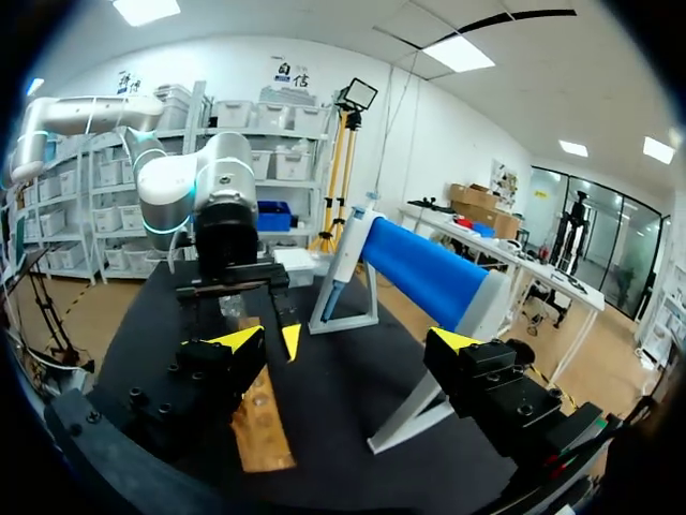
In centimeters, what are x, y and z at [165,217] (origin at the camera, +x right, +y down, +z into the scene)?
(-28.4, -5.3, 26.6)

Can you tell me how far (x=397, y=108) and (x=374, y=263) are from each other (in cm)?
278.3

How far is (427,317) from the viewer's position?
1874 millimetres

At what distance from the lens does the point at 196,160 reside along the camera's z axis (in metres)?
0.29

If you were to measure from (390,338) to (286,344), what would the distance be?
12.64 inches

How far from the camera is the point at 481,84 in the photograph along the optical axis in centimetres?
191.9

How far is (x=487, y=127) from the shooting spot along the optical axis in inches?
119.01

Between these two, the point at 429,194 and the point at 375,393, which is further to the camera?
the point at 429,194

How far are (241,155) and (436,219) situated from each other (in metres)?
2.10

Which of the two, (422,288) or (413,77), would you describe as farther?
(413,77)

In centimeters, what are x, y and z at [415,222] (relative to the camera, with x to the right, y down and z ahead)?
(91.5, -38.6, 295.7)

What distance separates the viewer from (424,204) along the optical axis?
2.31 metres

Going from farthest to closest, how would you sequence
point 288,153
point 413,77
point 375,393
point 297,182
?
point 413,77 > point 297,182 > point 288,153 > point 375,393

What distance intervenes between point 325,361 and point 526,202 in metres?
6.17

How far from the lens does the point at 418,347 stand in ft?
1.47

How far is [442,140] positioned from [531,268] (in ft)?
7.68

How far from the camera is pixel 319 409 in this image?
0.943 ft

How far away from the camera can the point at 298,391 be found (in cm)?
31.5

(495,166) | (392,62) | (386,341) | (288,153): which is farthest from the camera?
(495,166)

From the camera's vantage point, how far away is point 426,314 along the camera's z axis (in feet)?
6.22

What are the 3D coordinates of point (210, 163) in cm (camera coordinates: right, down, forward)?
(-20.2, -12.9, 27.1)

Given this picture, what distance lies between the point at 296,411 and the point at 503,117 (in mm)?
4397

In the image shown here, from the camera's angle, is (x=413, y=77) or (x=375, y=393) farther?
(x=413, y=77)
